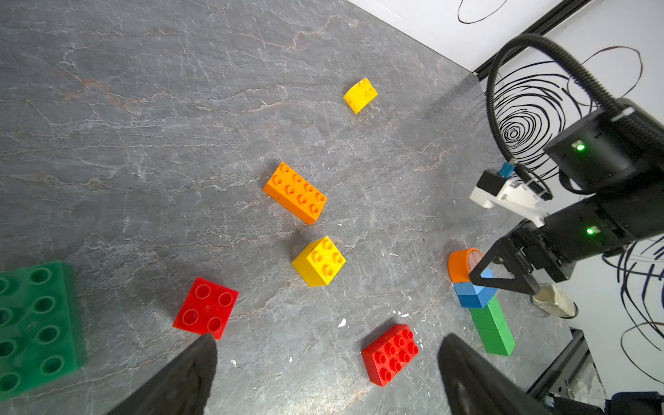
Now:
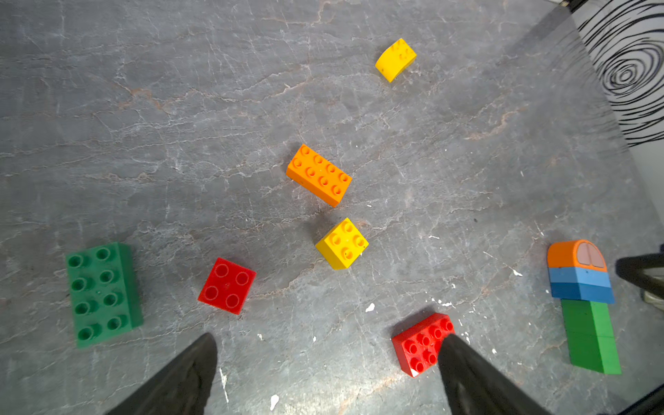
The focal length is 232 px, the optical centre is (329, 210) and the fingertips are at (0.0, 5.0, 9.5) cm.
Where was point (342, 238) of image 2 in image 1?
[323, 255]
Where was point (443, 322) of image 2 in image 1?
[404, 332]
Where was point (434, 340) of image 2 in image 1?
[399, 349]
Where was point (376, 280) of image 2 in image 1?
[347, 296]
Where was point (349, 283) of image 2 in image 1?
[323, 299]
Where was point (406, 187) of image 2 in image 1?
[371, 209]
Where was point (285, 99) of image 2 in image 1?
[262, 115]
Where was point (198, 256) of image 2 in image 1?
[163, 276]
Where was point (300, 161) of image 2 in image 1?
[280, 178]
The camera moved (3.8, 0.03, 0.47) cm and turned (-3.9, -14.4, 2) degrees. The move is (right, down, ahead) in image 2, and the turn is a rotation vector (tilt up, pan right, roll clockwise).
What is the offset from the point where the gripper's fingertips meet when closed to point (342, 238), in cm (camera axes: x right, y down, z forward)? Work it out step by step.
Same point in image 1: (323, 255)
Lens distortion: small
With the camera's turn undone = (323, 255) rotated by (3.9, 14.4, -2) degrees = (383, 239)
Parallax in x = 383 − 342 = 41 px
Pixels from centre = 383 − 329 = 54 px
Depth = (focal length × move right − pixels from centre × move ahead) / parallax = (232 × 3.8 − 54 × 0.47) / 41 = (881.6 − 25.38) / 41 = 856.22 / 41 = 20.9 cm
Right of the camera = (x − centre x) × depth / focal length = (342 − 329) × 20.9 / 232 = 1.2 cm
Down from the camera = (y − centre y) × depth / focal length = (238 − 210) × 20.9 / 232 = 2.5 cm
From the fingertips = (right, down, depth) − fingertips = (1.2, 2.5, 20.9) − (0.0, 5.0, 9.5) = (1.2, -2.5, 11.4) cm
Is that point where the fingertips would close? no
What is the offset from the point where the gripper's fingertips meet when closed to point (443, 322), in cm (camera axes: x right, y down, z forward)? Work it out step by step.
Same point in image 1: (404, 332)
Lens distortion: small
With the camera's turn undone = (404, 332) rotated by (3.9, 14.4, -2) degrees = (476, 322)
Parallax in x = 476 − 443 = 33 px
Pixels from centre = 476 − 329 = 147 px
Depth = (focal length × move right − pixels from centre × move ahead) / parallax = (232 × 3.8 − 147 × 0.47) / 33 = (881.6 − 69.09) / 33 = 812.51 / 33 = 24.6 cm
Right of the camera ≈ 12.1 cm
Down from the camera ≈ 11.2 cm
From the fingertips = (right, down, depth) − fingertips = (12.1, 11.2, 24.6) − (0.0, 5.0, 9.5) = (12.1, 6.2, 15.1) cm
Is that point where the fingertips would close? no
